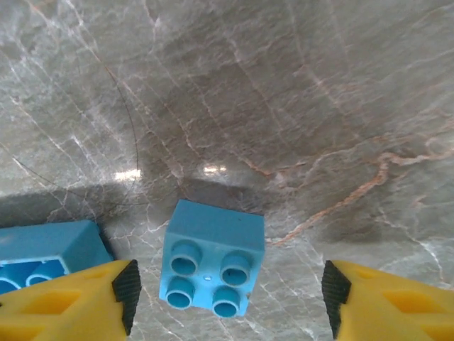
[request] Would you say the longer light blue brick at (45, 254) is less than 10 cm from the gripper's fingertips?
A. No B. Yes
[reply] B
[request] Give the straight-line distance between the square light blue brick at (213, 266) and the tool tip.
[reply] 0.007 m
